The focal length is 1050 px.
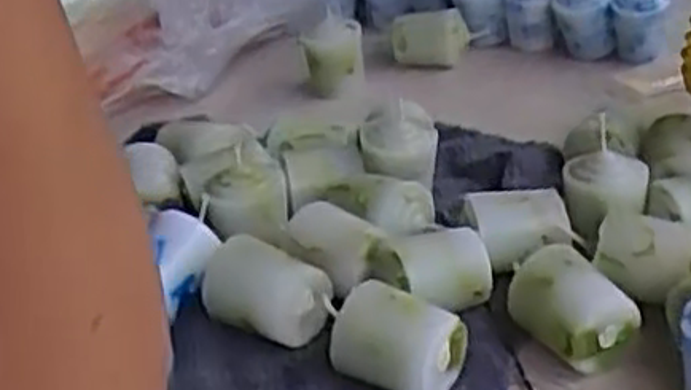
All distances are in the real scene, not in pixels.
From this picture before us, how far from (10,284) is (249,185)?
12.53 inches

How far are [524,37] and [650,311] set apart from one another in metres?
0.313

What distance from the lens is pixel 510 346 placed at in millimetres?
426

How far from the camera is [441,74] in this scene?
708 mm

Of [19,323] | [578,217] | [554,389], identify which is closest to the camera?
[19,323]

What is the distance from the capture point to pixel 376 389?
412mm

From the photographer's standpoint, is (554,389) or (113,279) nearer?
(113,279)

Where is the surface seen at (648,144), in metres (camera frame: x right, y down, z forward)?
(0.153, -0.025, 0.518)

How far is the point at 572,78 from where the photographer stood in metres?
0.682

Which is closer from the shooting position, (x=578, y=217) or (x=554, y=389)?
(x=554, y=389)

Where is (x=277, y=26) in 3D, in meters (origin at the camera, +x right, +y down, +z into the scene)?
(-0.045, -0.114, 0.710)

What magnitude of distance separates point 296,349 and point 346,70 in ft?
0.918

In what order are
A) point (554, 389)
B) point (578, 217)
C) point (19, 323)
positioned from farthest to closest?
1. point (578, 217)
2. point (554, 389)
3. point (19, 323)

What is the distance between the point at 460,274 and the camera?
1.459ft

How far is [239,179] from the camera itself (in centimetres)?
50.5

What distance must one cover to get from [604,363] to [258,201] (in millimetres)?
179

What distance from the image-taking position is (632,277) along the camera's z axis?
17.01 inches

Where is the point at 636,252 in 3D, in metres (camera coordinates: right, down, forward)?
(0.121, 0.024, 0.430)

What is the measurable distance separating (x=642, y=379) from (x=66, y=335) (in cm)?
27.1

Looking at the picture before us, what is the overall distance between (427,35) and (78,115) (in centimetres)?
53.1

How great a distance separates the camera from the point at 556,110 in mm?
665

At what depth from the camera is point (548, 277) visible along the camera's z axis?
411 millimetres
